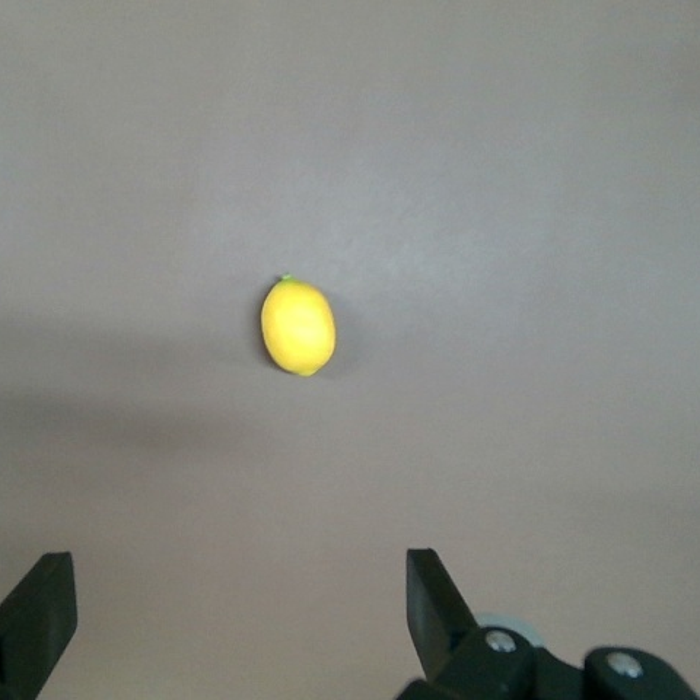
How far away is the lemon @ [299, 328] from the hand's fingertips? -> Estimated at 12.9 inches.
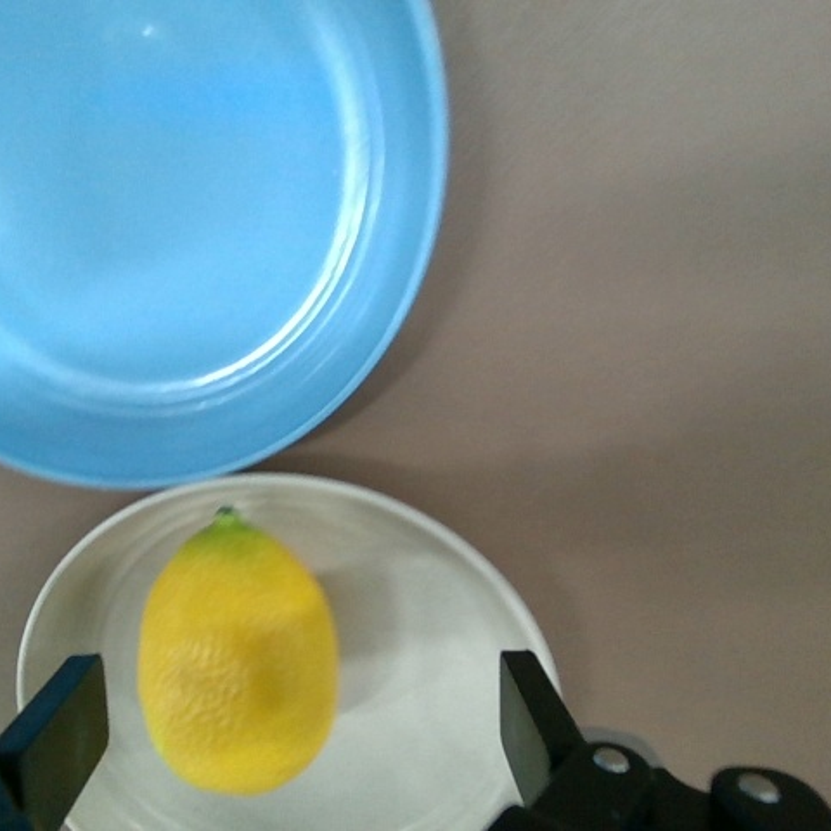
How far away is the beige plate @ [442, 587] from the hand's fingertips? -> Estimated at 3.2 inches.
